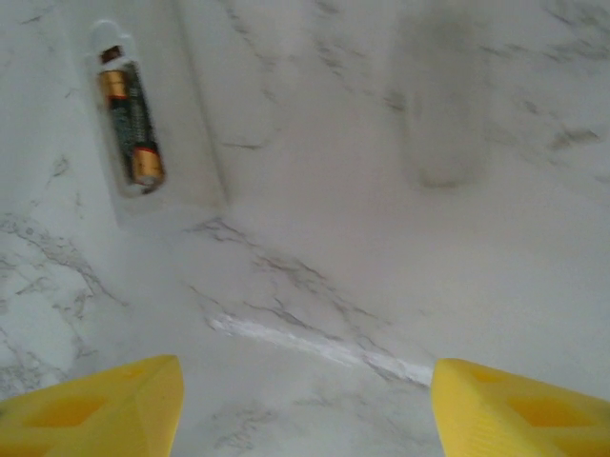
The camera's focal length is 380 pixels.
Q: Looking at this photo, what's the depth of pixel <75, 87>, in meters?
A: approx. 0.180 m
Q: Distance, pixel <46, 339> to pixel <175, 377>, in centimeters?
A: approx. 17.4 cm
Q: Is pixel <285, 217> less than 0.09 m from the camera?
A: no
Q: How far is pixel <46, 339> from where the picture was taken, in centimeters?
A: approx. 21.5 cm
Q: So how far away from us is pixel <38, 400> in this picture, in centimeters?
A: approx. 6.8 cm
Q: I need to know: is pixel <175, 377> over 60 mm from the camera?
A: yes
